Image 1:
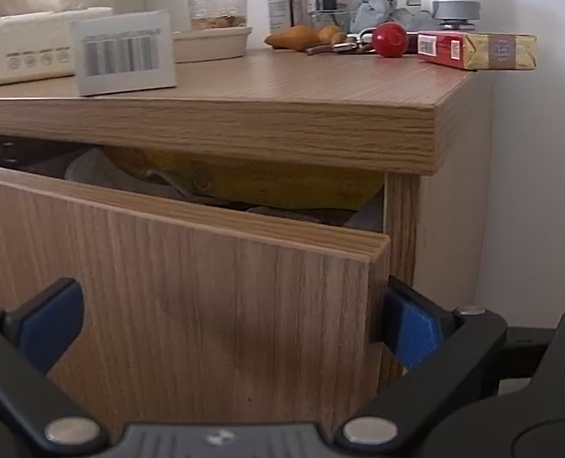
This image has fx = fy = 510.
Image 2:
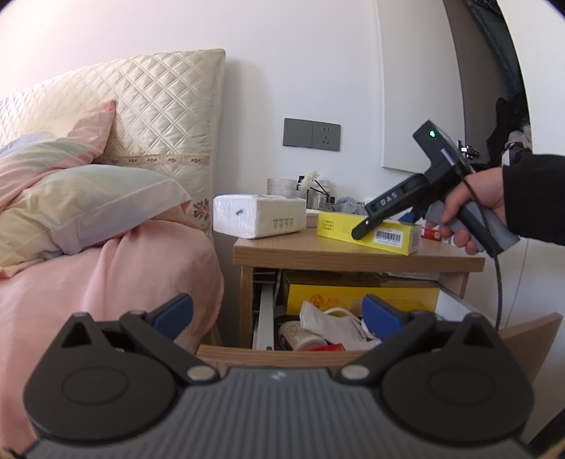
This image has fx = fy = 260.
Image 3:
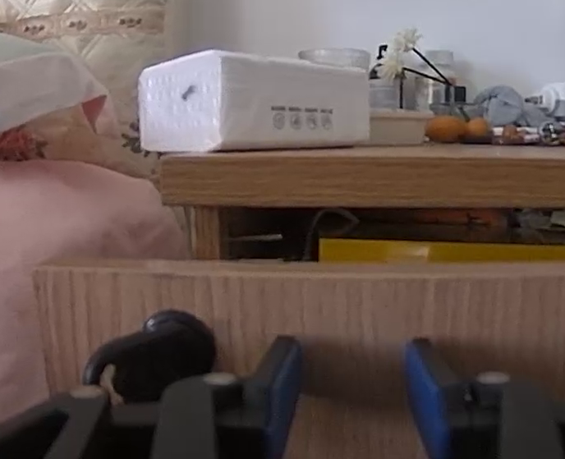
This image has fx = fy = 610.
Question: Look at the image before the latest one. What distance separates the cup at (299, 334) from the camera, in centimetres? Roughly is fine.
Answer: 30 centimeters

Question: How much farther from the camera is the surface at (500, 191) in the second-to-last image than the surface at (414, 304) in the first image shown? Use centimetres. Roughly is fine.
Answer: 9 centimeters

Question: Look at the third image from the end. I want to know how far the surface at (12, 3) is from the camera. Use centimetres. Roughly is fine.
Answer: 64 centimeters

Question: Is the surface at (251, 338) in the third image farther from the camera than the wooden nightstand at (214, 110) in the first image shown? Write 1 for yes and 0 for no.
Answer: 0

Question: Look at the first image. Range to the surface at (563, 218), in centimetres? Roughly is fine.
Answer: 57 centimeters

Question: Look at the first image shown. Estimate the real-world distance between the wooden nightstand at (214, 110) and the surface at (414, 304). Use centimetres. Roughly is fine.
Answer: 12 centimeters

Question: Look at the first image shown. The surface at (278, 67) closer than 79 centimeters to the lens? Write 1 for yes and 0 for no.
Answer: 1

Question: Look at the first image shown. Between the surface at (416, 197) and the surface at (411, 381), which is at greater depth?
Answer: the surface at (416, 197)

